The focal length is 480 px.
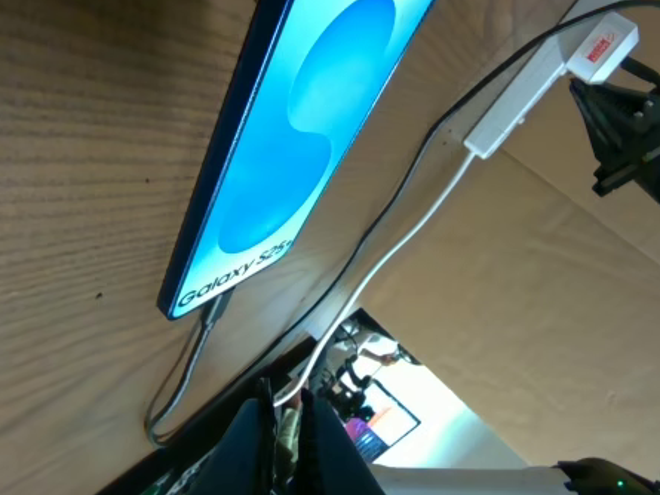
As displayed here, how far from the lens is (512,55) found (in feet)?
1.176

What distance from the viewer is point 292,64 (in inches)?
4.72

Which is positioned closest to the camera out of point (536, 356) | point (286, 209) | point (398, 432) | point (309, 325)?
point (286, 209)

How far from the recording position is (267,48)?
0.109 metres

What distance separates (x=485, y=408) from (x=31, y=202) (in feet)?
3.247

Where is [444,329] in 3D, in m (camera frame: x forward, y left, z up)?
(0.968, -0.222, -0.162)

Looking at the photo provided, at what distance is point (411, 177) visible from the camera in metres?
0.398

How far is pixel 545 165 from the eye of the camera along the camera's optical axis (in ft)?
2.819

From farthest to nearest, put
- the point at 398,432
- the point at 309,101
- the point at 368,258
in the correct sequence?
the point at 398,432, the point at 368,258, the point at 309,101

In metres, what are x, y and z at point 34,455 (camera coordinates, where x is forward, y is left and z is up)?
(0.188, 0.123, -0.087)

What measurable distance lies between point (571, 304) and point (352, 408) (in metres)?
2.227

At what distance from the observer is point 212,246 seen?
0.530ft

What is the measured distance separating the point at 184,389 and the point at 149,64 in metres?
0.248

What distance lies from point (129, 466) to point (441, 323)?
718mm

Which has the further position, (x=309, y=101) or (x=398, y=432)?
(x=398, y=432)

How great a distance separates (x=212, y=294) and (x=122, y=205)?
8.3 centimetres

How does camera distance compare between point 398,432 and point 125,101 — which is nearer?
point 125,101

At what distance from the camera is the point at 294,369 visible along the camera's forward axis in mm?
595

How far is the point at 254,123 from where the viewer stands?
12.6 cm

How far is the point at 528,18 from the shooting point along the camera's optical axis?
1.089 ft

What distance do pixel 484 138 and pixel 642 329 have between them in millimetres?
570

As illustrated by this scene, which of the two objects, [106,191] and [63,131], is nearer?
[63,131]

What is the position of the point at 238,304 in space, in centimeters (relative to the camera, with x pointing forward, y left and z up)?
(26.8, 5.2, -3.2)
